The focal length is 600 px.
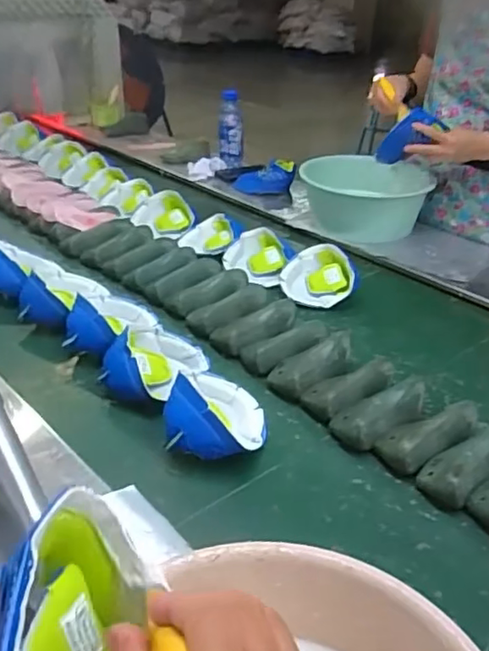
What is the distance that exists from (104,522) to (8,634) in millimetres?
97

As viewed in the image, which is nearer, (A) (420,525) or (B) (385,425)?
(A) (420,525)

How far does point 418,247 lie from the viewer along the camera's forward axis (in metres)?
1.407

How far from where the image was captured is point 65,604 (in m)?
0.291

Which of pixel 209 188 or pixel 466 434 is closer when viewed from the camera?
pixel 466 434

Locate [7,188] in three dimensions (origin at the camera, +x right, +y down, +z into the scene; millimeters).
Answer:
(-588, -341, 1570)

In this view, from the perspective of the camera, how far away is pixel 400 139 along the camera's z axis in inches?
52.94

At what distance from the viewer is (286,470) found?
75.4 cm

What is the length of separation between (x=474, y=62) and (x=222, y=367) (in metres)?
0.905

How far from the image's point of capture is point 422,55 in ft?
5.050

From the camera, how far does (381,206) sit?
4.410 ft

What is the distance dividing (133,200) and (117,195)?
6.2cm

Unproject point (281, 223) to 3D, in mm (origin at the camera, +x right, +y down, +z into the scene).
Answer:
(94, -255, 1520)

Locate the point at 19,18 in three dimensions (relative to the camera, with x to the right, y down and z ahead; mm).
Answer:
(-703, -964, 2000)

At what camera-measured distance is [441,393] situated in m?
0.911

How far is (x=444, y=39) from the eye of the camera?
4.689 feet

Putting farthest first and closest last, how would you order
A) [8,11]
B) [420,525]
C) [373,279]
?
[8,11] > [373,279] > [420,525]

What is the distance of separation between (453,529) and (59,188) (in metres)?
1.299

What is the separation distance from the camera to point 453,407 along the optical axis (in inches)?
30.78

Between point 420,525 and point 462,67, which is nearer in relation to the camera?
point 420,525

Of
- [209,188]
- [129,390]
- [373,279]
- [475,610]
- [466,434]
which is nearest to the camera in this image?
[475,610]

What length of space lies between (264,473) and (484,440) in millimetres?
284

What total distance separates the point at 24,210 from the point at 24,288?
0.513m
